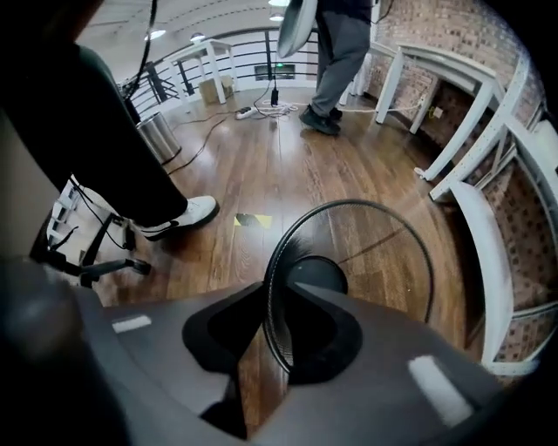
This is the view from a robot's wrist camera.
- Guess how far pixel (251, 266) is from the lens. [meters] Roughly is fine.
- approximately 0.37 m
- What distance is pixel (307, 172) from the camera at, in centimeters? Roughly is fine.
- approximately 52 cm
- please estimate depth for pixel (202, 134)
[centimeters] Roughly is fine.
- approximately 65 cm
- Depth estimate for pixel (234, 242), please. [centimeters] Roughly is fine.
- approximately 40 cm
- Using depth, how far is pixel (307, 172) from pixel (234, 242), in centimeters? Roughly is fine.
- approximately 39 cm
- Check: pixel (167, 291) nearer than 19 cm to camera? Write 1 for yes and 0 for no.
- 0
